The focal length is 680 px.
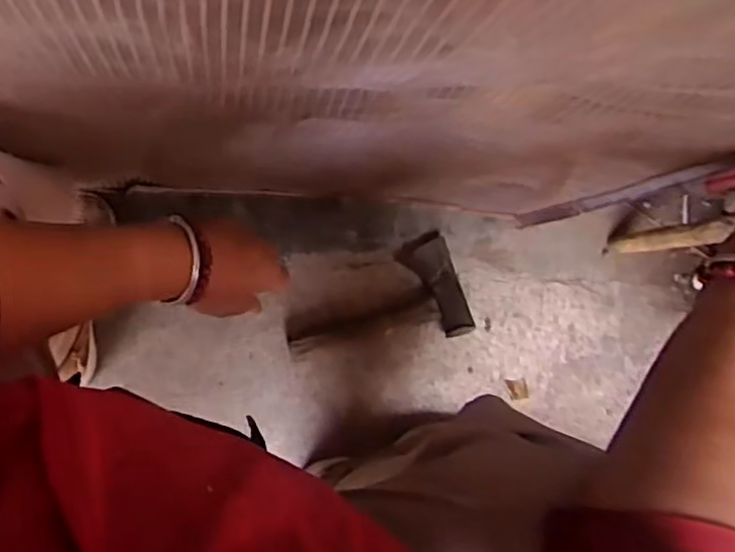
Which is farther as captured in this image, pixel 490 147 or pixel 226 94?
pixel 490 147

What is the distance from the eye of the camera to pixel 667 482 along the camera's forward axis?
0.43 m

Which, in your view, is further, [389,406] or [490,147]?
[389,406]

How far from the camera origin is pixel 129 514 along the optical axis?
0.26m

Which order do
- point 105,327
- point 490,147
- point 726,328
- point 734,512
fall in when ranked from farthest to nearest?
point 105,327, point 490,147, point 726,328, point 734,512

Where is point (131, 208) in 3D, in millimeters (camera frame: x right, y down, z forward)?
(-303, -87, 855)

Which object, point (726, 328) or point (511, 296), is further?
point (511, 296)

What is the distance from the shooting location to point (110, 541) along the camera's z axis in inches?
9.42

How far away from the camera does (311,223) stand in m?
0.94

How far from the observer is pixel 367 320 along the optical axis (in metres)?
0.93

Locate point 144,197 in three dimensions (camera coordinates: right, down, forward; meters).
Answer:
(-0.288, -0.102, 0.861)

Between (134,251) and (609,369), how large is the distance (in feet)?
2.48

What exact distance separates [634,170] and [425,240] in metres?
0.34

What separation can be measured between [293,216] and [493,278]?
0.966 ft

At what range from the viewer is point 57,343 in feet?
2.38

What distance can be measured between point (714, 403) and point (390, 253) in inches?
21.39

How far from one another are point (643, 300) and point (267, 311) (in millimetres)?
556

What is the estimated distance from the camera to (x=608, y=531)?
16.41 inches

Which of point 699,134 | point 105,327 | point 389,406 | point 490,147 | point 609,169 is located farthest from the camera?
point 389,406

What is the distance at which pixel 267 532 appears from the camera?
0.29 m

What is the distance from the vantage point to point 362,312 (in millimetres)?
927

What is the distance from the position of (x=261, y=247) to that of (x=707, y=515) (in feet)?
1.18

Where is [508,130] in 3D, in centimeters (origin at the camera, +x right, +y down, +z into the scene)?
(11.4, -11.8, 56.5)
